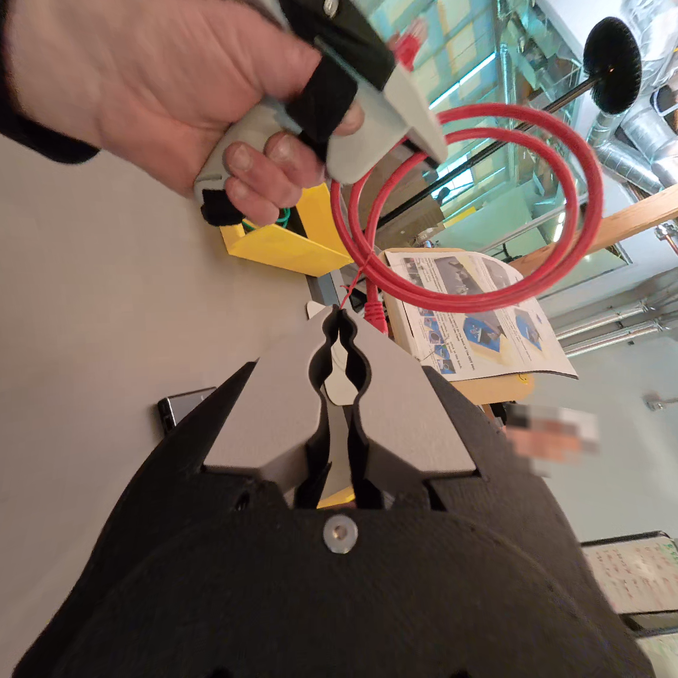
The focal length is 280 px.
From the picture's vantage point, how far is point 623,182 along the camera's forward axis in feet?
10.117

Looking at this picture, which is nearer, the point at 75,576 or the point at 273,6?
the point at 273,6

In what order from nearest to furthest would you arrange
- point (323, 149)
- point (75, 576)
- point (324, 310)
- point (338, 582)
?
point (338, 582) < point (324, 310) < point (323, 149) < point (75, 576)

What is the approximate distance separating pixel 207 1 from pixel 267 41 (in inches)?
1.11

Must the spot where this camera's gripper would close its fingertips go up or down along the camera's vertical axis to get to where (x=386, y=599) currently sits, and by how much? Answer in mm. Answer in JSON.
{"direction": "down", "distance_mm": 54}

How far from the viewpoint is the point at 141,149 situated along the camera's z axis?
6.17 inches

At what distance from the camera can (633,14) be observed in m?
2.056

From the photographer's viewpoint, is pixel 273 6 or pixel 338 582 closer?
pixel 338 582

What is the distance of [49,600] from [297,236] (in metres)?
0.452

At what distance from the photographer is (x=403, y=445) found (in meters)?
0.069

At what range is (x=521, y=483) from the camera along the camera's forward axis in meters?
0.062

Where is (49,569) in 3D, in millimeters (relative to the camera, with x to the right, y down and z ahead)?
(-197, 157, 194)

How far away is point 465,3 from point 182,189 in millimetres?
6561

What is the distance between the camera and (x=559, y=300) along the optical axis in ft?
10.983

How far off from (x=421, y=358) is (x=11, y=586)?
0.468 metres

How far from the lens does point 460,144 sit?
488.6 centimetres

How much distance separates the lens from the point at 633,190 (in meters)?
3.011

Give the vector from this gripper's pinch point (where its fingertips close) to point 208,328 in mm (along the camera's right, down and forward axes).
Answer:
(-172, 1, 222)

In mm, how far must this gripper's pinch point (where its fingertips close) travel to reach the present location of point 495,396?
429

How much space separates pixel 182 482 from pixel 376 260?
14.3 cm

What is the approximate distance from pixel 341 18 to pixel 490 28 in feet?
22.779

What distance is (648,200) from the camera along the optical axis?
6.705ft

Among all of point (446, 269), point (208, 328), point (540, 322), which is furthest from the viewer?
point (540, 322)

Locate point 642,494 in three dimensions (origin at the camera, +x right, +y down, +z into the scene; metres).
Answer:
(3.480, 1.777, 3.257)

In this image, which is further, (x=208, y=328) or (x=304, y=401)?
(x=208, y=328)

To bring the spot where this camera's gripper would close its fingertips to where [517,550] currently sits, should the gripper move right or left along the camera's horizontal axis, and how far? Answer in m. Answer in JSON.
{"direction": "right", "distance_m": 0.030}

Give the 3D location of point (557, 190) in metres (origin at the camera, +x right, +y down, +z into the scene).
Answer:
(3.016, -2.042, 3.921)
